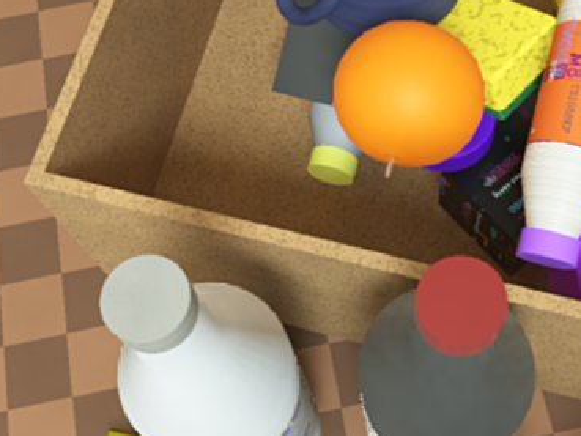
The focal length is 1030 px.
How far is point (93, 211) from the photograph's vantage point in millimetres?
525

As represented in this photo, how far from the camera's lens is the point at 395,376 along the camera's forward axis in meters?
0.412

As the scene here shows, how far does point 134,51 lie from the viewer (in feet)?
1.928

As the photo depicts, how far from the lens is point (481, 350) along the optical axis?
1.129 ft

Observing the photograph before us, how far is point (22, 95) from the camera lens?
2.367 ft

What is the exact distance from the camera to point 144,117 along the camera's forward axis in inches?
24.81

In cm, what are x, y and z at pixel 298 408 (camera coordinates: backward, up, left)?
(-49.4, -8.9, -0.4)

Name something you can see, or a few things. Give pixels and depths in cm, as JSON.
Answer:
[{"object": "bottle", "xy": [577, 123], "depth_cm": 50.2}]

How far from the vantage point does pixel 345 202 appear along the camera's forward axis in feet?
2.195

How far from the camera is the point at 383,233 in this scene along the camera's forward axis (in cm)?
65.9

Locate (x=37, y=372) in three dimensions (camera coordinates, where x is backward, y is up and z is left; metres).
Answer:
(-0.655, -0.095, 0.156)
